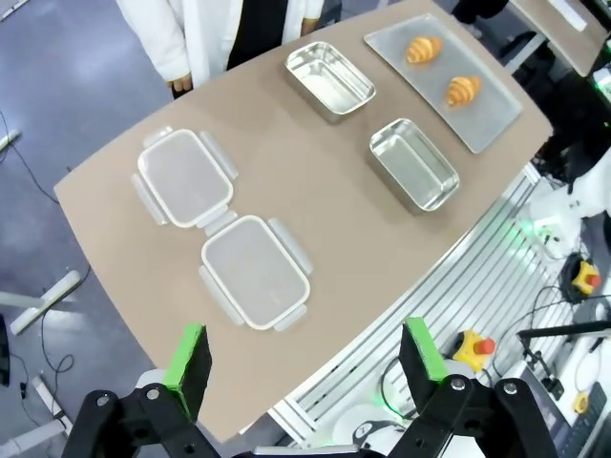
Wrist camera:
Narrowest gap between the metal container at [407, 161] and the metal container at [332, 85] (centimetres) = 6.6
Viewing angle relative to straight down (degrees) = 18
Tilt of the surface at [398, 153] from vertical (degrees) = 88
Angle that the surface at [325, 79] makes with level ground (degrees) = 3
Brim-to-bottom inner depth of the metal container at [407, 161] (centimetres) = 5.1
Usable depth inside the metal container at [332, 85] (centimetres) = 5.1
